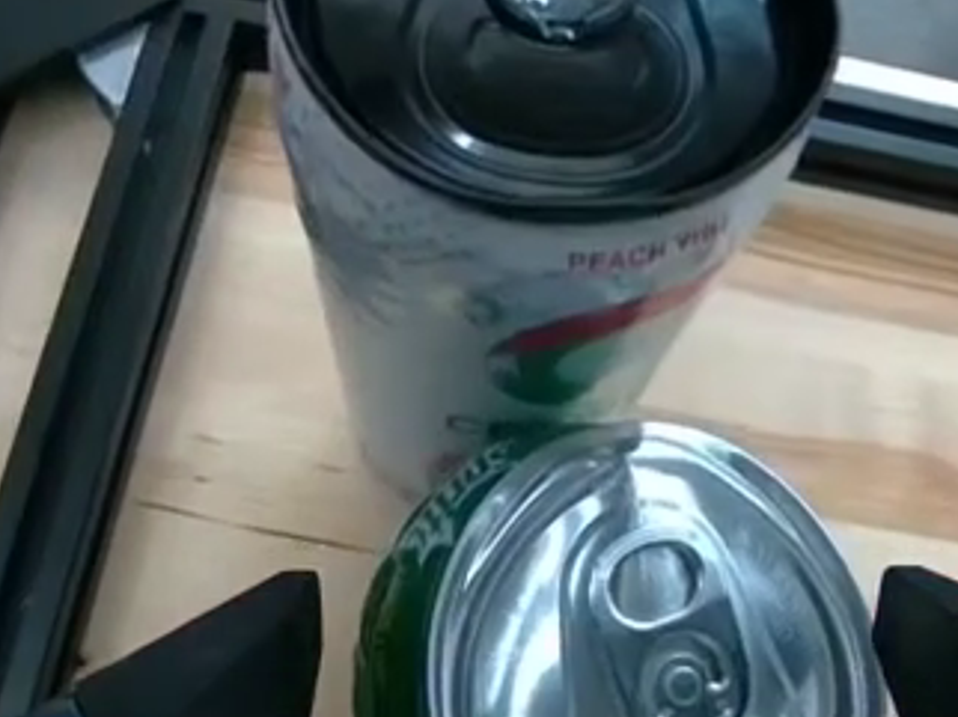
Q: to point at the green can at (650, 685) how must the gripper move in left right and up down
A: The move is 0.6 cm right and 1.3 cm down.
Q: How far must the arm move sideways so the gripper is aligned with the taller white can at (545, 111)?
A: 0.8 cm left, approximately.
Q: how far away is the taller white can at (545, 111) from the camera in this shot
A: 9.3 cm, roughly.
